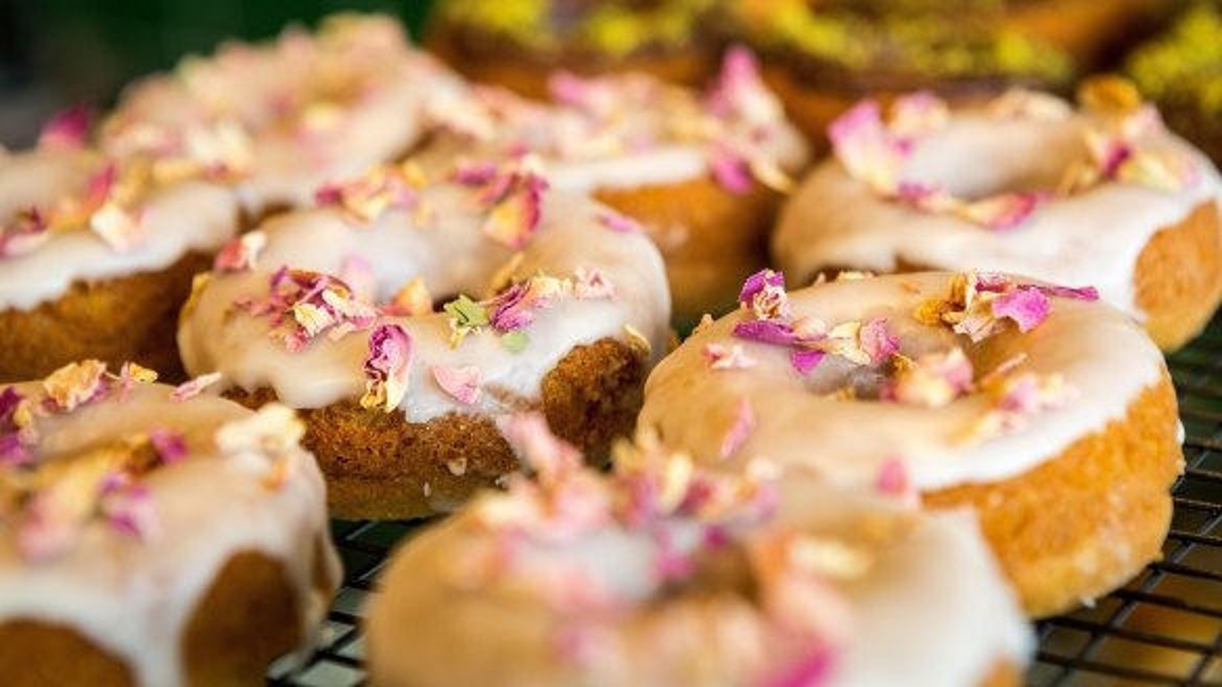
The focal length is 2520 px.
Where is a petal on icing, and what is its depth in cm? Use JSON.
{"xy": [867, 147], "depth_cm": 51.1}
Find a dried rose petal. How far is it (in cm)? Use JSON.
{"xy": [388, 367], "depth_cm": 42.3}
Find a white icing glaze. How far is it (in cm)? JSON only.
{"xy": [900, 428], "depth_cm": 38.2}
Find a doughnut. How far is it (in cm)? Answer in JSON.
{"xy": [946, 411], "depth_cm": 38.8}
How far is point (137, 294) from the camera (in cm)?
48.1
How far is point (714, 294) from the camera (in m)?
0.53
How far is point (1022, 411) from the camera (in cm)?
38.7
